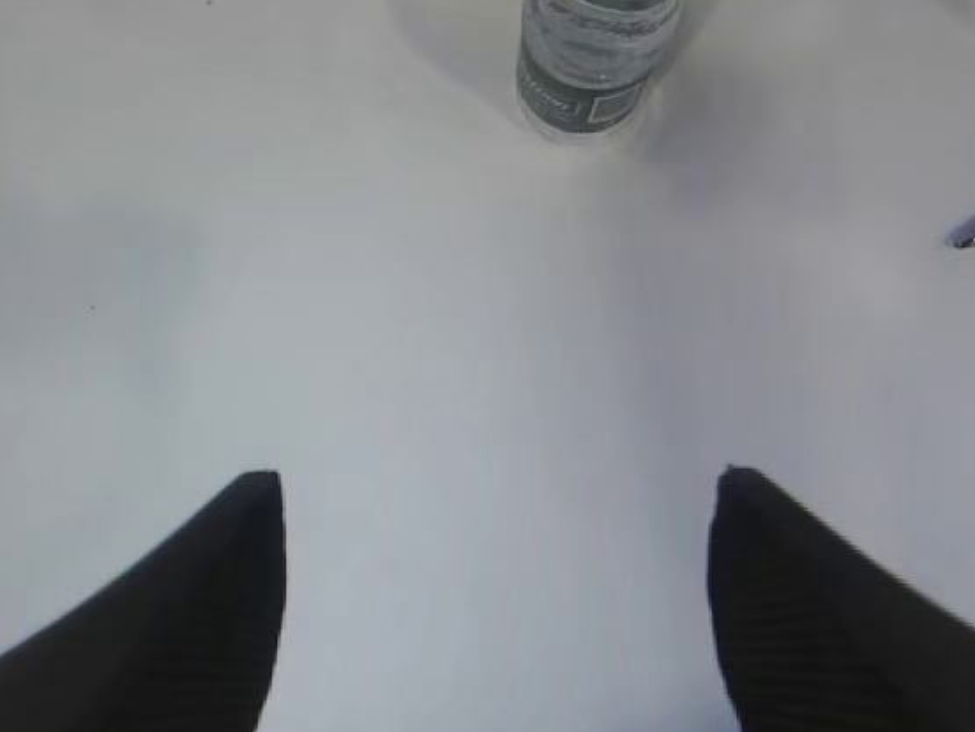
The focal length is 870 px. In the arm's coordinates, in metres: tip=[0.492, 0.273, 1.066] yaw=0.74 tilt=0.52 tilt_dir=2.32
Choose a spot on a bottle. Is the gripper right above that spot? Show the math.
Bottle: pixel (603, 13)
Where the gripper would land: (490, 463)
Gap right in the picture ≈ 0.037 m
Gap up in the picture ≈ 0.160 m
Picture right, in the arm's axes = (cos(yaw), sin(yaw)) = (cos(0.74), sin(0.74)) = (0.738, 0.674)
Picture up, in the arm's axes = (-sin(yaw), cos(yaw)) = (-0.674, 0.738)
Move = gap right * picture right + gap up * picture up = 0.037 * (0.738, 0.674) + 0.160 * (-0.674, 0.738) = (-0.081, 0.143) m
Goal = tip + move = (0.492, 0.273) + (-0.081, 0.143) = (0.411, 0.416) m
Length of the move = sqrt((-0.081)^2 + 0.143^2) = 0.164 m
Lined up (within 0.02 m)? 0.164 >= 0.02, so no
